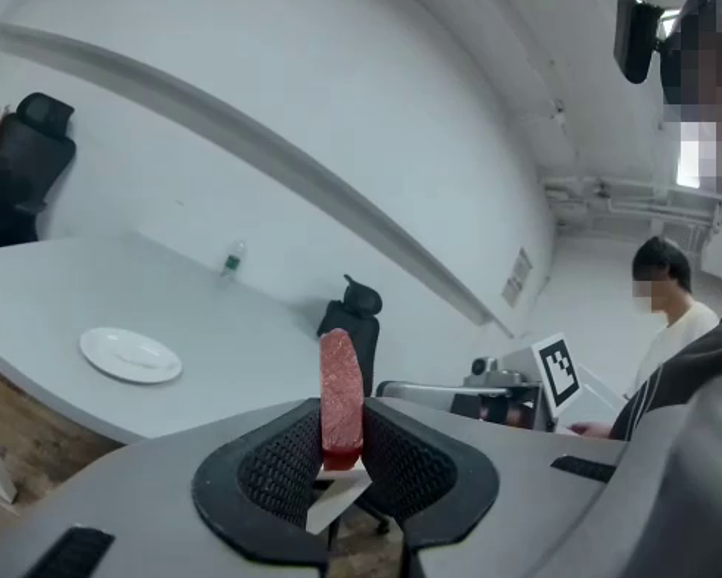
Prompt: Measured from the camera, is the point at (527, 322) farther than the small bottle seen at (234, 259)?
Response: yes

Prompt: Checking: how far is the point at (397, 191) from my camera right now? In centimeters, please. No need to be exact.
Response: roughly 124cm

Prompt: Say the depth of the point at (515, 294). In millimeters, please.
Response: roughly 2189mm

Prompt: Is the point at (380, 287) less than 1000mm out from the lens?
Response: no

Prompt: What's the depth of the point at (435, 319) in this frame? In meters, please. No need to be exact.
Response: roughly 1.88m

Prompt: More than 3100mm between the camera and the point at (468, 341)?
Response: no

